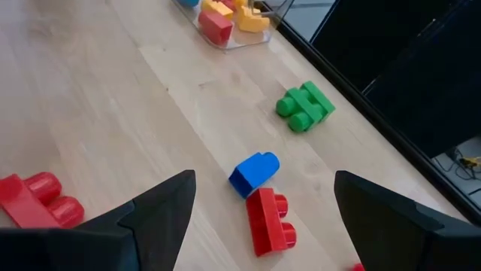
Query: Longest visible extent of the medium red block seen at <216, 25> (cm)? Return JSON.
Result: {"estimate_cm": 6.5}
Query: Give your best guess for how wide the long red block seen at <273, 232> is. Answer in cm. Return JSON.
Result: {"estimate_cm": 4.0}
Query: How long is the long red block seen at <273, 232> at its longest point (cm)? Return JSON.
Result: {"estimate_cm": 6.2}
